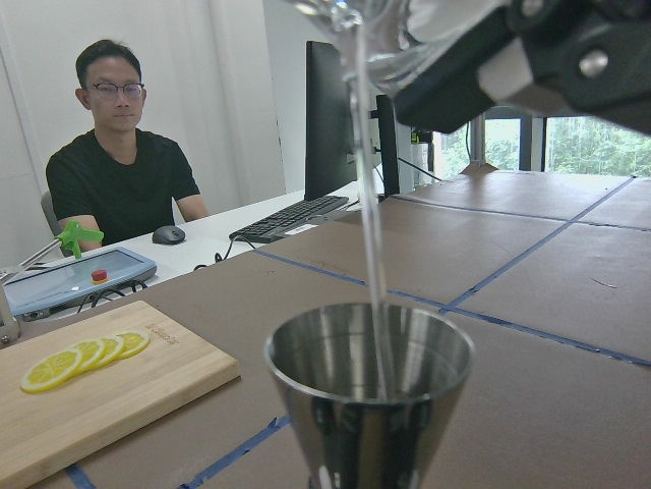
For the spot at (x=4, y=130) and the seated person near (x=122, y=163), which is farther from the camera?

spot at (x=4, y=130)

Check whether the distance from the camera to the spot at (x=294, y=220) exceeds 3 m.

No

